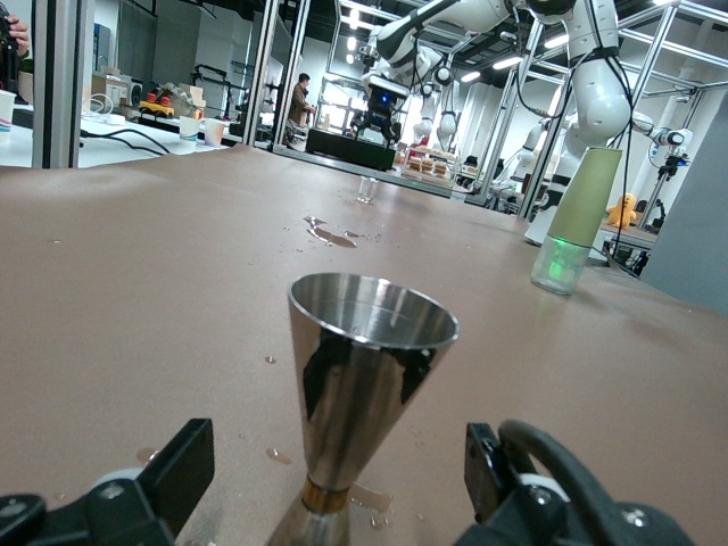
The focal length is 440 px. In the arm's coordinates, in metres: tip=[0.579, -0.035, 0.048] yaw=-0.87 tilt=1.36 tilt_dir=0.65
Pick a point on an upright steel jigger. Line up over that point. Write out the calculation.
Upright steel jigger: pixel (361, 387)
Spot straight below the gripper: (339, 444)
Offset right in the picture ≈ -0.003 m
Offset up in the picture ≈ -0.044 m, ignoring height (the point only appears above the landing spot because of the viewpoint)
Picture right, in the arm's axes = (cos(yaw), sin(yaw)) = (cos(-0.87), sin(-0.87)) = (0.645, -0.764)
Picture up, in the arm's axes = (-sin(yaw), cos(yaw)) = (0.764, 0.645)
Move = offset right × picture right + offset up × picture up = -0.003 × (0.645, -0.764) + (-0.044) × (0.764, 0.645) = (-0.036, -0.026) m
New position = tip + move = (0.579, -0.035) + (-0.036, -0.026) = (0.543, -0.061) m
Distance to move = √((-0.036)² + (-0.026)²) = 0.044 m
Lined up to begin with (within 0.02 m)? 0.044 ≥ 0.02, so no
